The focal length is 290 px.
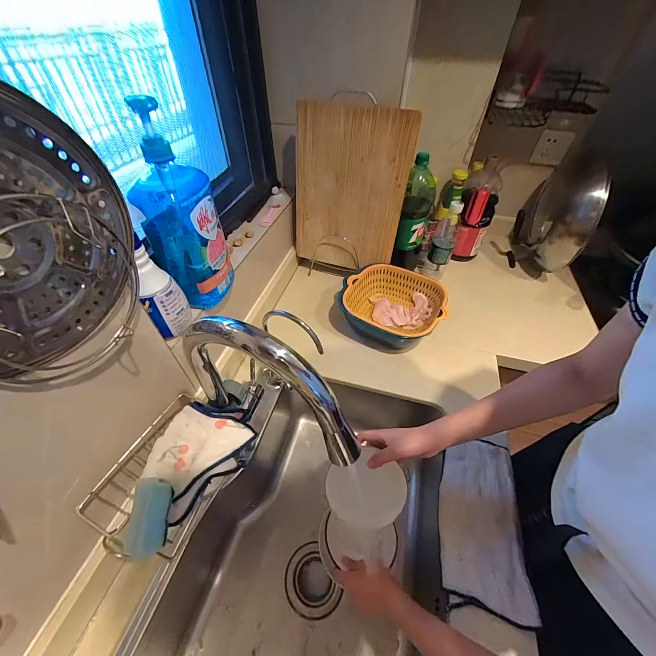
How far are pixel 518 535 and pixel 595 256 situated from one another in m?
0.94

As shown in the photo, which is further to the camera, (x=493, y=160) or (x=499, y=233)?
(x=499, y=233)

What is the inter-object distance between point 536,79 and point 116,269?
0.95m

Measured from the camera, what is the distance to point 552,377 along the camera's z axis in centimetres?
40.9

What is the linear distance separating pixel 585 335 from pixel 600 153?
50.1cm

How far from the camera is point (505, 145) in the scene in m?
0.83

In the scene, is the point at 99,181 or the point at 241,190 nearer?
the point at 99,181

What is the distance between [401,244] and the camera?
0.80 metres

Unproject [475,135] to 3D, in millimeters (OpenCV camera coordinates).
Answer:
(375, -490, 739)

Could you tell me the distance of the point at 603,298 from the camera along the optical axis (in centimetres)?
97.5

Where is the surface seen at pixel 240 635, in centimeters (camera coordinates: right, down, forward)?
(-15.8, 55.4, 52.5)

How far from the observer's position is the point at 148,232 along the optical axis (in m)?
0.42

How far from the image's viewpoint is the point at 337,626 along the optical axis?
53.9cm

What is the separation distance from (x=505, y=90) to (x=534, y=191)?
1.312ft

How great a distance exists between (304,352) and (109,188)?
455 millimetres

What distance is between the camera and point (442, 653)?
1.048ft

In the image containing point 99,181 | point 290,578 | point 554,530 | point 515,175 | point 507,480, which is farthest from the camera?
point 515,175

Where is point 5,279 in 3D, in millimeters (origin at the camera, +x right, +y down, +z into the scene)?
(-273, -41, 246)

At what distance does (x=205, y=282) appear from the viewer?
48.0 centimetres

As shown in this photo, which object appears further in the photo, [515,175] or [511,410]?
[515,175]

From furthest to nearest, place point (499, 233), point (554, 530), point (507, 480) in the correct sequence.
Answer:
point (499, 233) > point (507, 480) > point (554, 530)

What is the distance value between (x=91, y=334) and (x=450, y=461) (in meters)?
0.58

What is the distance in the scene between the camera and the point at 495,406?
430 millimetres
